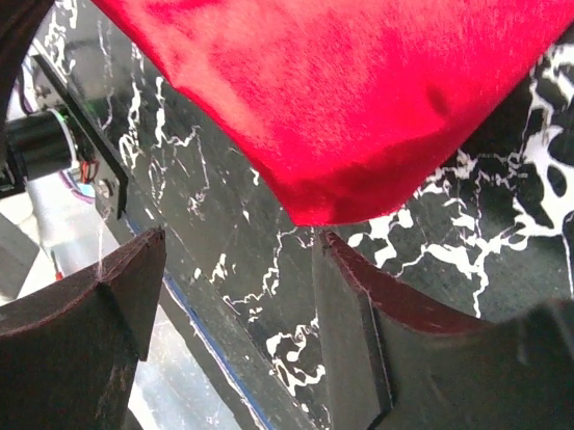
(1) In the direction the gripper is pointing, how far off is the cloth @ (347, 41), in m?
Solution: 0.06
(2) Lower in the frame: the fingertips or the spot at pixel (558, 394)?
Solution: the spot at pixel (558, 394)
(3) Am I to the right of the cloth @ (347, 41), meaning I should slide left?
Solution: no
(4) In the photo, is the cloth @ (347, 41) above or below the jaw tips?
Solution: above
